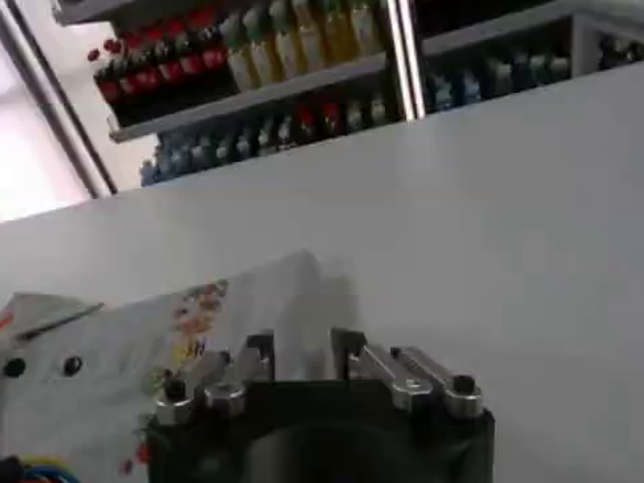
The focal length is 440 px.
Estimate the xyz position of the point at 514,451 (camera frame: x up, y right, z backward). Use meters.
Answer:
(-0.093, 0.084, -0.196)

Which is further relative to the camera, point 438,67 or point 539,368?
point 438,67

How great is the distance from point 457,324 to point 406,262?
0.07 m

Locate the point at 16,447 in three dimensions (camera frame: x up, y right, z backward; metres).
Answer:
(-0.132, -0.196, -0.265)

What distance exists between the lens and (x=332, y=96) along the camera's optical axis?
1423 millimetres

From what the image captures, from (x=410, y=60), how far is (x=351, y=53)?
188 mm

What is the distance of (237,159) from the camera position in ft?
4.66

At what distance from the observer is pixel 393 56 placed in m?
1.12

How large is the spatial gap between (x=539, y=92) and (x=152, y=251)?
1.529ft

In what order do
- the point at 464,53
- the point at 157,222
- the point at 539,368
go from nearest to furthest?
the point at 539,368 < the point at 157,222 < the point at 464,53

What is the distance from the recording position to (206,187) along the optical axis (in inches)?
21.83

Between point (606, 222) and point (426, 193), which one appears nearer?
point (606, 222)

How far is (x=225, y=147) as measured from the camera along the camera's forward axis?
4.568ft

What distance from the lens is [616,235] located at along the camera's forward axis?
0.960ft

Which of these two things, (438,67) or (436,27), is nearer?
(436,27)

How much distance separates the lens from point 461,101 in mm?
1256

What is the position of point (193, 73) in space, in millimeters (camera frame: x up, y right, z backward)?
(491, -379, -1272)

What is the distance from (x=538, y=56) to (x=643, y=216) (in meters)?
1.12

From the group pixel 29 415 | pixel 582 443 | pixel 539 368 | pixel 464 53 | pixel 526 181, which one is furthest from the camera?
pixel 464 53

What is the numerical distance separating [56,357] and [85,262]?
16.6 centimetres

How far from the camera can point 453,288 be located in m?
0.29

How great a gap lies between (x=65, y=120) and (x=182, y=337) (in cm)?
217.1

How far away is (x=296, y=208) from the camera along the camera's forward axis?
438 millimetres
